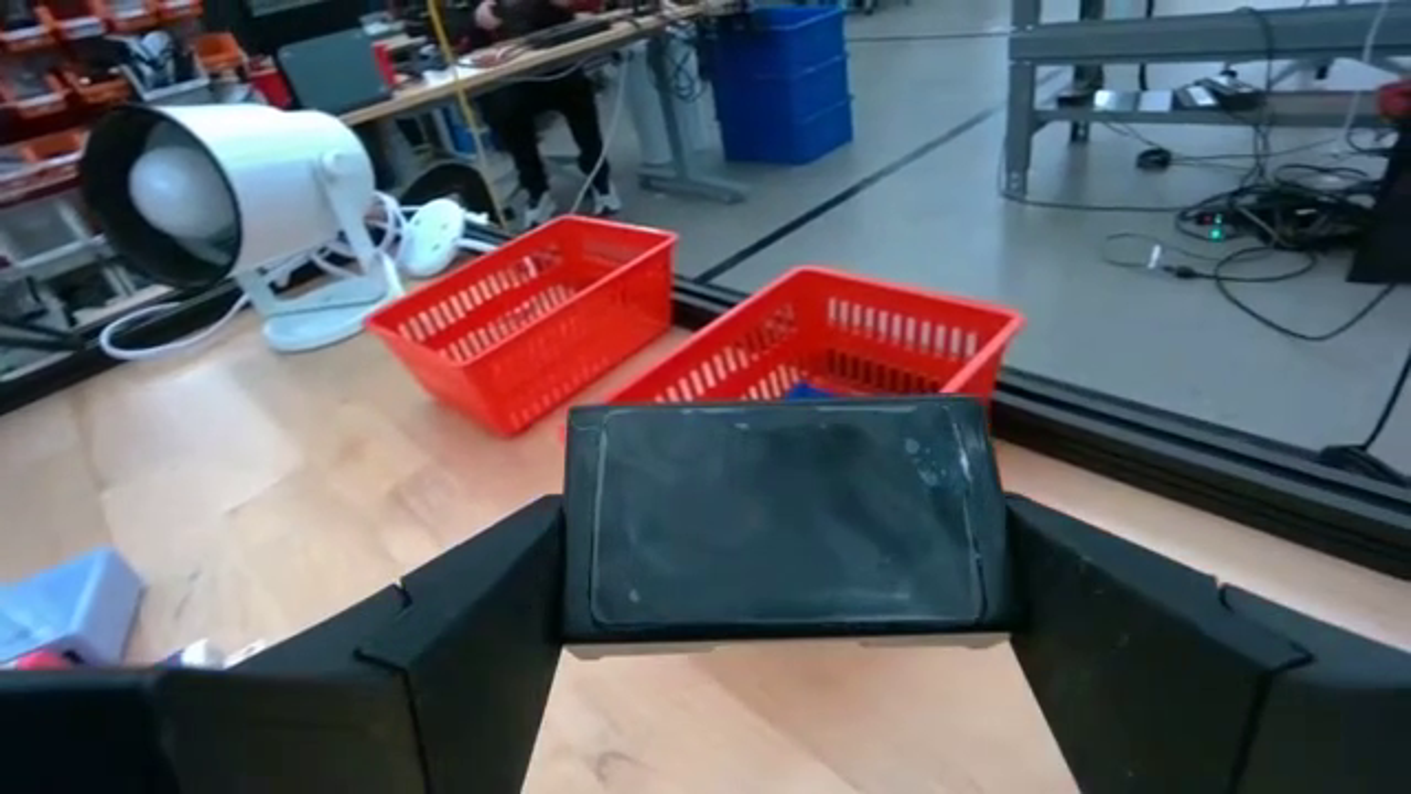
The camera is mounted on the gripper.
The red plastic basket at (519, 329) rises 5 centimeters from the table.
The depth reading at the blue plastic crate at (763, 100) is 305 centimeters.
